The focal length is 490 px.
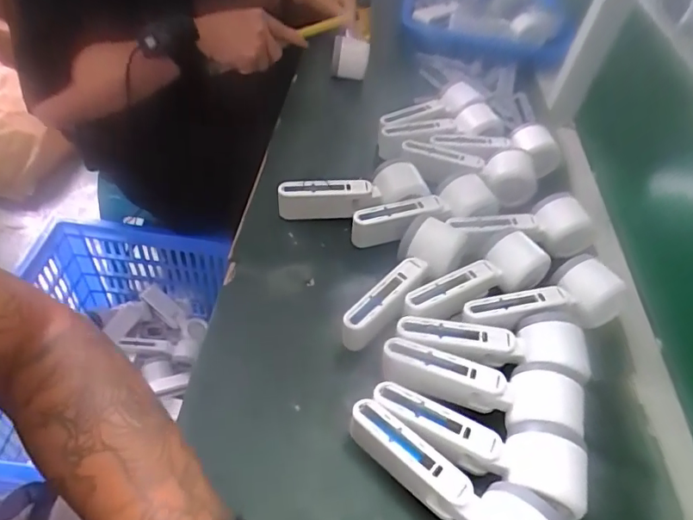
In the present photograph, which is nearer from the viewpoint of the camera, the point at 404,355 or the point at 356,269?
the point at 404,355

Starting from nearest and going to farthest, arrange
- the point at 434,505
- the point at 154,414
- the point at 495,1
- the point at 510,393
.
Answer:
the point at 154,414
the point at 434,505
the point at 510,393
the point at 495,1

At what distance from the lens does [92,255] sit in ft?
3.09

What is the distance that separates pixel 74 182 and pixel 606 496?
1382mm

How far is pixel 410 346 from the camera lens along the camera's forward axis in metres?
0.42

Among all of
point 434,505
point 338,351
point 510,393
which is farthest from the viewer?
point 338,351

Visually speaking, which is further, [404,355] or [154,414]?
[404,355]

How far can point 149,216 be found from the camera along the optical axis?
2.990 feet

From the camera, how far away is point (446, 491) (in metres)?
0.34

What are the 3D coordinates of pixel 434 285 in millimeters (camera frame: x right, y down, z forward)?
(83, 24, 461)

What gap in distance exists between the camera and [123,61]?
1.761 feet

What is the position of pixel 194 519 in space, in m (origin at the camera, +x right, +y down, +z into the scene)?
(-0.081, 0.138, 0.261)

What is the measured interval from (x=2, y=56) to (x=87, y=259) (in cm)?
83.5

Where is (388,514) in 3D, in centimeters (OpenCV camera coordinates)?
(3.1, 18.9, 36.5)

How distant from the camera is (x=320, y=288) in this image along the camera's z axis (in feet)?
1.61

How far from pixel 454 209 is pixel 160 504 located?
0.40m

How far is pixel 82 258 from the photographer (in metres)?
0.95

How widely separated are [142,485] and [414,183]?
0.38m

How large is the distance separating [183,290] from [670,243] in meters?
1.14

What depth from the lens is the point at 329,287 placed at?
49.3 centimetres

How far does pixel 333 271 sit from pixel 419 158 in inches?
7.19

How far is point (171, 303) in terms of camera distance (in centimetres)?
101.3

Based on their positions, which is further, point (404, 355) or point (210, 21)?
point (210, 21)
